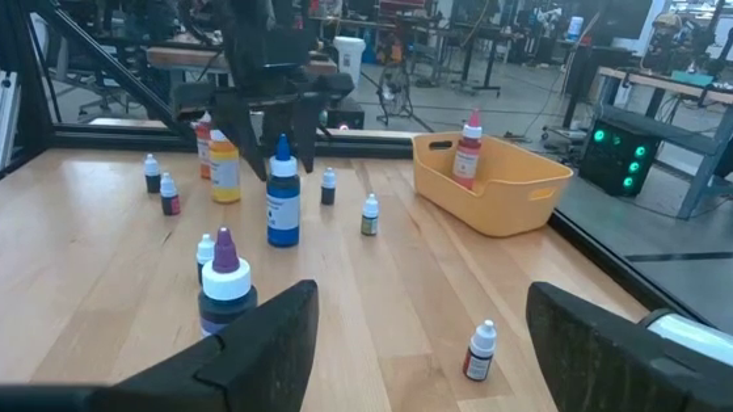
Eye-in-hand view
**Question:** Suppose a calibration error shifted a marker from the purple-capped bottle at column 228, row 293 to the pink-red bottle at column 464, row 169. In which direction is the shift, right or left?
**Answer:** right

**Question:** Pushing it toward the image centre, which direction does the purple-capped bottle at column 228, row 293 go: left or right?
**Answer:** right

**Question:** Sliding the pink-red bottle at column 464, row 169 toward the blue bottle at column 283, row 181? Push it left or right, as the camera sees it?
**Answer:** left

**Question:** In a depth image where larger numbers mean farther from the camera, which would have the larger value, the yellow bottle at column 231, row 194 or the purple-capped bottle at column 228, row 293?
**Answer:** the yellow bottle

